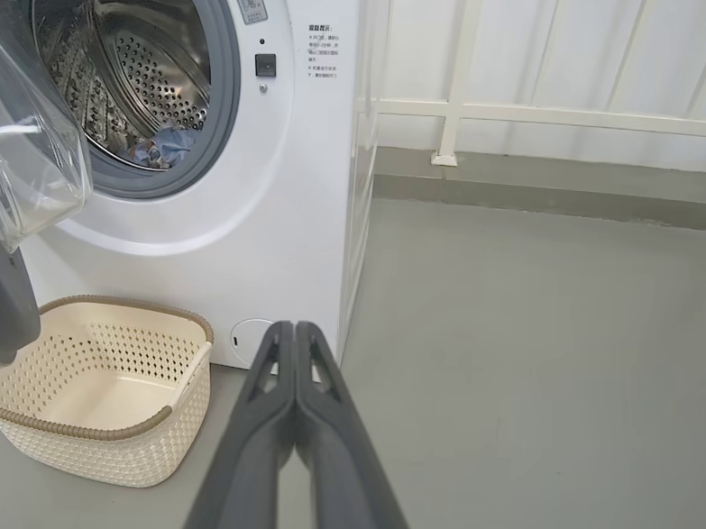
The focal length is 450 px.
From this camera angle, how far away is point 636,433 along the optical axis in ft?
2.061

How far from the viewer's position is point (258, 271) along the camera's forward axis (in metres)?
0.539

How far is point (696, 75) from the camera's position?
3.697ft

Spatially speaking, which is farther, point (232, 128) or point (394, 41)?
point (394, 41)

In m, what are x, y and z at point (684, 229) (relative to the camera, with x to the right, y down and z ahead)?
(0.752, -0.081, 1.115)

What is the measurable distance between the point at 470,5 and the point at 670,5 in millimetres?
440

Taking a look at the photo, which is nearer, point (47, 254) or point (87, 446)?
point (87, 446)

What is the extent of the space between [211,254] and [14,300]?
1.016ft

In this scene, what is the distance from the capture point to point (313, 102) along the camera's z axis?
1.397 feet

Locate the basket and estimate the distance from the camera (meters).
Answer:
(90, 387), 0.608 meters

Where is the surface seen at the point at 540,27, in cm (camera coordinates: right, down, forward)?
(44.1, -56.2, 110.7)

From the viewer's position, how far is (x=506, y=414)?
2.082 feet

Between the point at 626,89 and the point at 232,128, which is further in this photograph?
the point at 626,89

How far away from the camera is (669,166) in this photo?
126.9cm

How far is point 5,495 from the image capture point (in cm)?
45.4

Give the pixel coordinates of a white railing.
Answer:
(605, 118)

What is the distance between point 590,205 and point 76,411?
1.170m

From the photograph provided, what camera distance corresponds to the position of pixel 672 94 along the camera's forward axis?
115.6 cm

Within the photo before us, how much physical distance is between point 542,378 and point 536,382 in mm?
16
